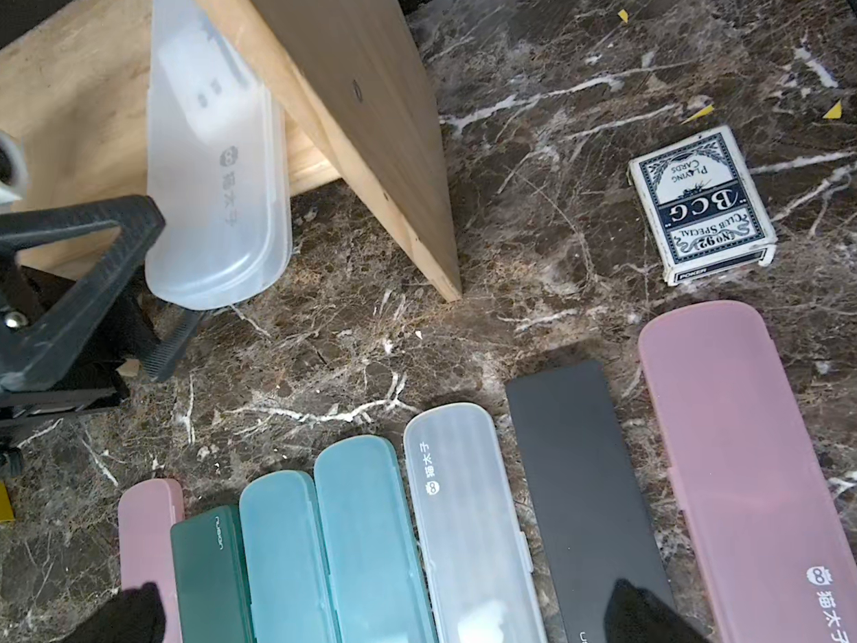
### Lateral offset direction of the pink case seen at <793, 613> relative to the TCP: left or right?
right

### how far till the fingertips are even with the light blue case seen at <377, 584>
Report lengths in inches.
7.5 in

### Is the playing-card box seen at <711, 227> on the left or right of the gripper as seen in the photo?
right

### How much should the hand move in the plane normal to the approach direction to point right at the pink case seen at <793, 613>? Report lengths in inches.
9.5 in to the right / 6.5 in down

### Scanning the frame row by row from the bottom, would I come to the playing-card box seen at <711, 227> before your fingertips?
no

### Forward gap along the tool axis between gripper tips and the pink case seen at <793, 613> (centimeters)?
11.5 cm

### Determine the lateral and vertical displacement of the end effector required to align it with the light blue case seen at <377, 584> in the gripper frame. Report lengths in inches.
0.1 in to the left / 9.5 in down

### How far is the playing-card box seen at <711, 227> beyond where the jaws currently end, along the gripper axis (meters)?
0.264 m

